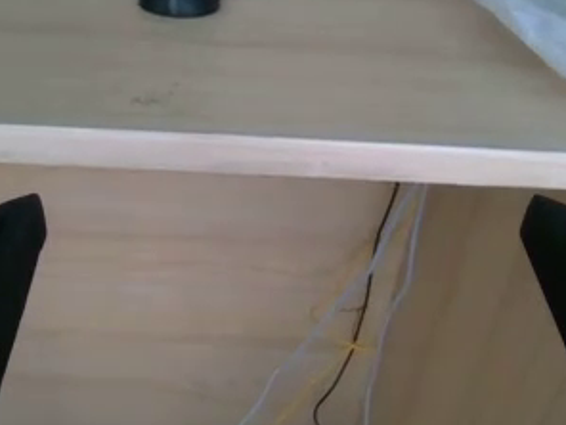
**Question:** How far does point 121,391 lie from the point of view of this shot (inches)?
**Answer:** ~39.4 inches

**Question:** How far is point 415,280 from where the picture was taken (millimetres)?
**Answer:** ~809 millimetres

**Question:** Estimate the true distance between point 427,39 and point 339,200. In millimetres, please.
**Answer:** ~441 millimetres

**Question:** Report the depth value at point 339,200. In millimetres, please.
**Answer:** ~806 millimetres

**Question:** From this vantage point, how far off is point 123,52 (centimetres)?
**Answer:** ~32.3 centimetres

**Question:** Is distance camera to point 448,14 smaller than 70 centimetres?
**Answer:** yes

